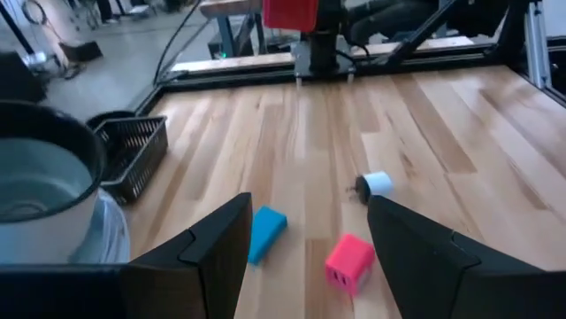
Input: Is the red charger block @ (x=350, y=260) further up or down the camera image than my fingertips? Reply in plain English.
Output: In the camera image, the red charger block @ (x=350, y=260) appears further down.
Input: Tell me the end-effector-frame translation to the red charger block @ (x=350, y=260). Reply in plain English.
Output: In the gripper's frame, the offset from the fingertips to the red charger block @ (x=350, y=260) is 5.0 cm to the right, 12.0 cm down and 12.1 cm forward.
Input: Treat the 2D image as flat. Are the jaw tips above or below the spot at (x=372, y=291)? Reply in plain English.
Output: In the 2D image, the jaw tips are above the spot at (x=372, y=291).
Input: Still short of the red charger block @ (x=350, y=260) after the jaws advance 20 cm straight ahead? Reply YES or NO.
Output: NO
